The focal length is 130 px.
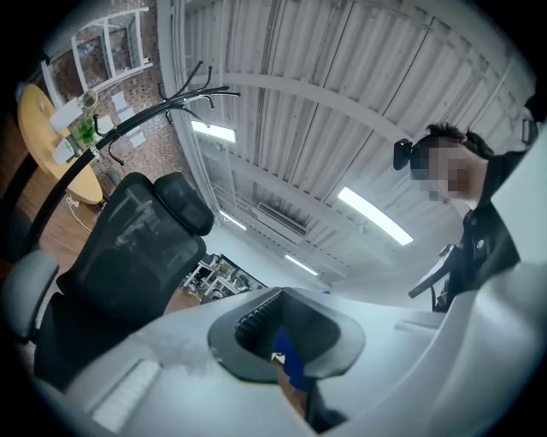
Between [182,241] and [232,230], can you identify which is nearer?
[182,241]

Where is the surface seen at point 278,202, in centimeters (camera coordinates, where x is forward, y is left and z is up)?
(293.5, -3.4, 39.0)

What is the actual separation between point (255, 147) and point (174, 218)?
2.133 metres

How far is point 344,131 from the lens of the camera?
126.3 cm

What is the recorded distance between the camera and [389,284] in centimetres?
189.5

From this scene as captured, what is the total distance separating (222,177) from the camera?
3199 millimetres

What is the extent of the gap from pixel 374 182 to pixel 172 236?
211.6 centimetres

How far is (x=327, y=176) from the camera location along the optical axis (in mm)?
1837

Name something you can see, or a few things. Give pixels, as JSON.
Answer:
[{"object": "chair", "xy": [128, 247]}]

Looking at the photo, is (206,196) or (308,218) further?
(206,196)

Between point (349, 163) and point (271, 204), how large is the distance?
1.985m

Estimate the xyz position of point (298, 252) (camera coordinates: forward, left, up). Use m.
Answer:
(3.535, -0.617, -0.917)

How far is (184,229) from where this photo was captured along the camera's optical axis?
508mm

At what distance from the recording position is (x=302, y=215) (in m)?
2.776

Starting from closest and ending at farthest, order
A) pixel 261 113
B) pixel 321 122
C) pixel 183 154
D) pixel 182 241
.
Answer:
pixel 182 241 < pixel 321 122 < pixel 261 113 < pixel 183 154

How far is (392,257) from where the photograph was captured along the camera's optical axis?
1898 millimetres

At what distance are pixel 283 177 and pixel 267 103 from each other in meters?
1.234

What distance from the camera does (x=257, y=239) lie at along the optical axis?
161.92 inches
